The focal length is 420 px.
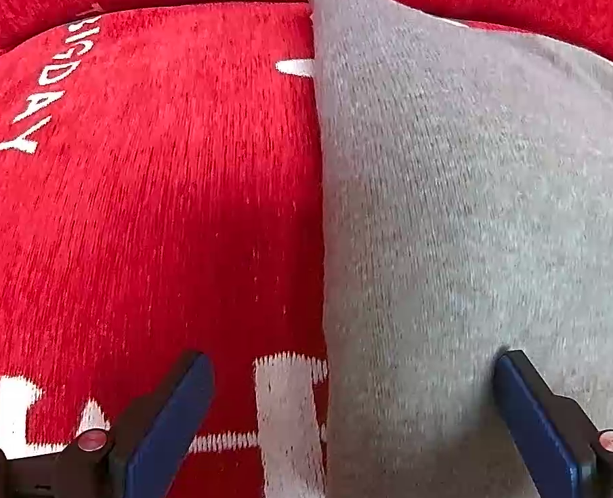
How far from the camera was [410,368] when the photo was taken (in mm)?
105

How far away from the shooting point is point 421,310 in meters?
0.110

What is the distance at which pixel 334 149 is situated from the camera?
149mm

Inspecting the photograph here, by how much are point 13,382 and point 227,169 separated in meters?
0.133

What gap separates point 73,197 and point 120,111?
0.220 feet

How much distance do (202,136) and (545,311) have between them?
17.4cm

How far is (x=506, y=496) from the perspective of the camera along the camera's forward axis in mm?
94

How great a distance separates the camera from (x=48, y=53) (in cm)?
26.4

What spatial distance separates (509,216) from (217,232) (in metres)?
0.112

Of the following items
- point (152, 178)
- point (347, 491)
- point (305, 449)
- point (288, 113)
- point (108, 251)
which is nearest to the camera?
point (347, 491)

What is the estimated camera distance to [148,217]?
0.173 m

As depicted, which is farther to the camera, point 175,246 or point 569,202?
point 175,246

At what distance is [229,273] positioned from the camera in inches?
6.31

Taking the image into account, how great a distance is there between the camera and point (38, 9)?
274 mm

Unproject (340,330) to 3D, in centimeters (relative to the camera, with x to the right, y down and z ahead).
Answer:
(1.0, 2.4, 11.9)

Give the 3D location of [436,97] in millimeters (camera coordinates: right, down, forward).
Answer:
(46, -55, 139)

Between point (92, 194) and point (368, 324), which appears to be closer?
point (368, 324)

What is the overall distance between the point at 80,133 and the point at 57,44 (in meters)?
0.148

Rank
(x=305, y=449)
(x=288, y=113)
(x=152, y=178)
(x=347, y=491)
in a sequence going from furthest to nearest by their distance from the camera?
(x=288, y=113) > (x=152, y=178) > (x=305, y=449) > (x=347, y=491)

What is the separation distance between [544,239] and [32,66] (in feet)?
1.162

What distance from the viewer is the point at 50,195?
0.584 ft

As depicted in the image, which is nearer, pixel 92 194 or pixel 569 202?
pixel 569 202

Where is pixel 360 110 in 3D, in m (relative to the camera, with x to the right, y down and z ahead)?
(0.019, -0.051, 0.147)
